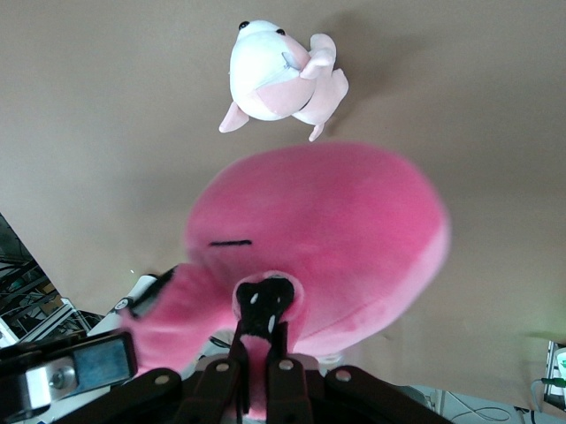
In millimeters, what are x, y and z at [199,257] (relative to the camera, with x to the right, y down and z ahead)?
(-49, 25, 197)

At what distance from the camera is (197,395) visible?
0.319 ft

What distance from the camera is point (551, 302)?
0.55m

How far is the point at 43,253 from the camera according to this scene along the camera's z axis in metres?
1.29

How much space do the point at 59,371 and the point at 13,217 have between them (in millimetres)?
1330

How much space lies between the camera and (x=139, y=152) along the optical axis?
76.6 centimetres

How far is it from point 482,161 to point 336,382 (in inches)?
18.78

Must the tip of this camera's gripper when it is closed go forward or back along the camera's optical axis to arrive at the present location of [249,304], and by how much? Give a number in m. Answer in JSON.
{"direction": "back", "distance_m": 0.020}

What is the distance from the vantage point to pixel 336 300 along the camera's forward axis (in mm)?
172

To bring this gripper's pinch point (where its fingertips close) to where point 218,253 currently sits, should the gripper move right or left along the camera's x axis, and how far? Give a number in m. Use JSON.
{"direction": "left", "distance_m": 0.026}

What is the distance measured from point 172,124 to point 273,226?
0.57 metres

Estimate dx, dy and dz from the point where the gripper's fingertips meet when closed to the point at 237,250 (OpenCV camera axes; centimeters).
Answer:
(-1.6, -3.9, 2.6)

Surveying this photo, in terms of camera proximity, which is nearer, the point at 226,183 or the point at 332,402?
the point at 332,402

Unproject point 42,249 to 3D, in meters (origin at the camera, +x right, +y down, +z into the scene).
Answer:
(-0.908, 0.136, 1.271)

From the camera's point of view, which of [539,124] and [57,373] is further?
[539,124]

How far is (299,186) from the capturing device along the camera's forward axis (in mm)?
197

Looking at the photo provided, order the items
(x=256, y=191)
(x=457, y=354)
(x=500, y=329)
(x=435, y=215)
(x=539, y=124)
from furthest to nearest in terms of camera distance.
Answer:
(x=457, y=354)
(x=500, y=329)
(x=539, y=124)
(x=256, y=191)
(x=435, y=215)

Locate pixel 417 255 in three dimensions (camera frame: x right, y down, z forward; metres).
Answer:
(0.069, 0.022, 0.178)

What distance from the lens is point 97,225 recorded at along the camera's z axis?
39.78 inches

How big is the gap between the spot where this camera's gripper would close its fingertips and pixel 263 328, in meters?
0.03

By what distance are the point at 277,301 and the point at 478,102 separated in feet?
1.44

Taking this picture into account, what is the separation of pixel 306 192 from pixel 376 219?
0.136 feet

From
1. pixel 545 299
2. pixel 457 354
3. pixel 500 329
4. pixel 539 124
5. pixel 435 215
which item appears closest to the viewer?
pixel 435 215

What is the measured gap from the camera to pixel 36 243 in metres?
1.26

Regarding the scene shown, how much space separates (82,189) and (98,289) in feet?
1.56

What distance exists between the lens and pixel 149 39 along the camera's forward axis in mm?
602

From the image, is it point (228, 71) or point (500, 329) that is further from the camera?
point (500, 329)
